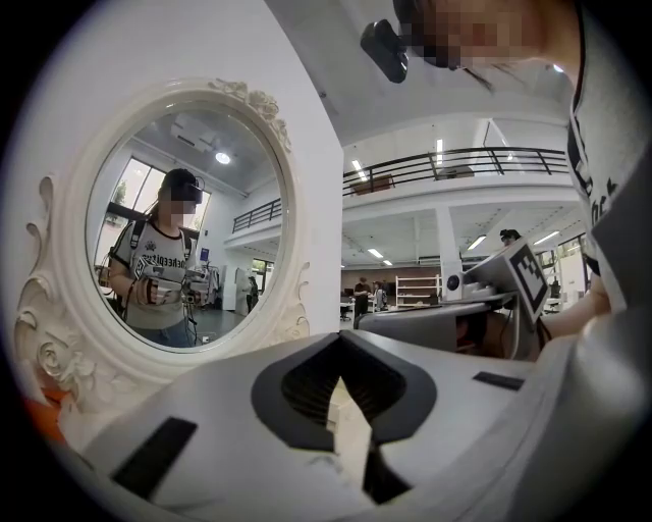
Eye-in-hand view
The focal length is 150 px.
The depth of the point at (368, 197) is 2.65 m.
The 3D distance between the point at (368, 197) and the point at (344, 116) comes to 1.87 m.
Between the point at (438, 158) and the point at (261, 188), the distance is 4.80 m.
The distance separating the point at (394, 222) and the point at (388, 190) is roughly 0.66 m.
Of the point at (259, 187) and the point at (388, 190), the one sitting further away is the point at (259, 187).
